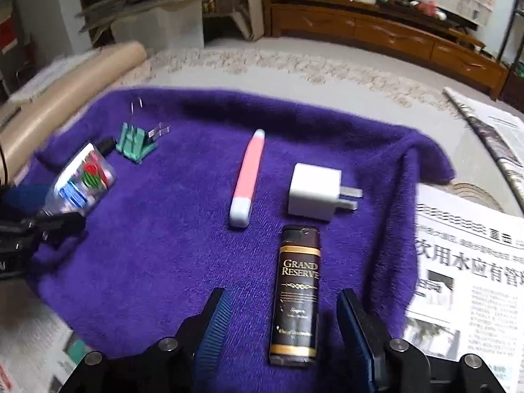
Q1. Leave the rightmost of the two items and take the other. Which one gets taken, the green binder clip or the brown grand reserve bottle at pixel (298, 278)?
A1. the green binder clip

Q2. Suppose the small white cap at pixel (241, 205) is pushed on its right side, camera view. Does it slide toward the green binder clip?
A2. yes

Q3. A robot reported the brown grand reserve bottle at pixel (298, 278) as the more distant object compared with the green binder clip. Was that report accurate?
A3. no

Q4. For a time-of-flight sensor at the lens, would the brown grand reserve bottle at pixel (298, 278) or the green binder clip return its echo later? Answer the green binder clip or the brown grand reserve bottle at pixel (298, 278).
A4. the green binder clip

